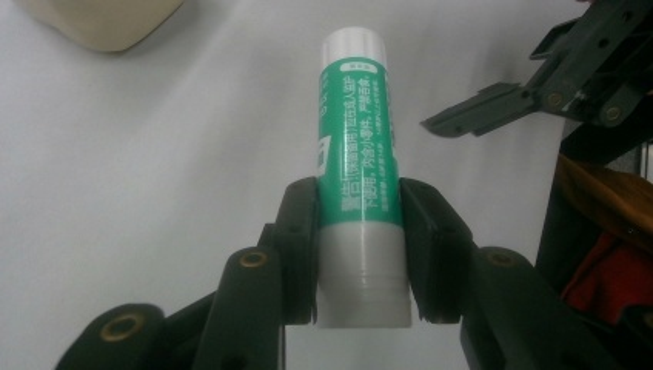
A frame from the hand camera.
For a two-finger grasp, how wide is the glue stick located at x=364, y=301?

2.0 centimetres

